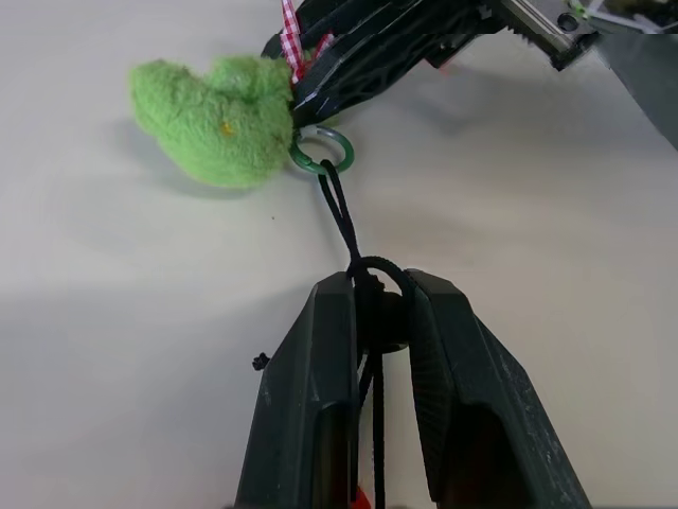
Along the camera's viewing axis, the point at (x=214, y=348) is 10 centimeters out.
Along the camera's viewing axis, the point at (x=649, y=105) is 20 centimeters out.
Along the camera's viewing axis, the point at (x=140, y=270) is 11 centimeters out.
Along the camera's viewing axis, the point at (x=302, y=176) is 14 centimeters out.
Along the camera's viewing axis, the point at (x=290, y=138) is 13 centimeters out.
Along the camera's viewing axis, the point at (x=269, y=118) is 12 centimeters out.
